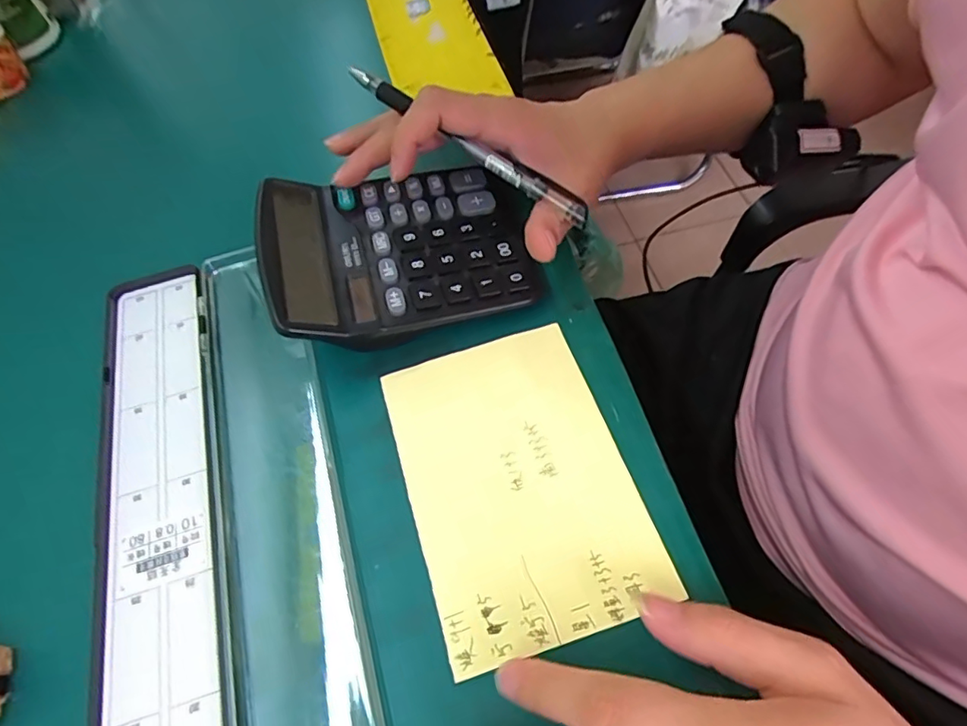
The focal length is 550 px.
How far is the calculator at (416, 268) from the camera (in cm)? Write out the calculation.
Edge pixels: (262, 284), (538, 268)
Real span across the line of sight: about 15.6 cm
Span in the image = sqrt((538 - 262)^2 + (284 - 268)^2) = 276 px
Distance = focal length * real span / span in the image = 550 * 15.6 / 276 = 31.1 cm
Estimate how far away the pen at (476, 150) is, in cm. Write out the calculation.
Edge pixels: (350, 67), (587, 218)
Real span across the line of sight: about 15.3 cm
Span in the image = sqrt((587 - 350)^2 + (218 - 67)^2) = 281 px
Distance = focal length * real span / span in the image = 550 * 15.3 / 281 = 29.9 cm
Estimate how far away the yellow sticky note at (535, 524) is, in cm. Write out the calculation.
Edge pixels: (465, 348), (572, 641)
Real span across the line of sight: about 15.0 cm
Span in the image = sqrt((572 - 465)^2 + (641 - 348)^2) = 312 px
Distance = focal length * real span / span in the image = 550 * 15.0 / 312 = 26.4 cm
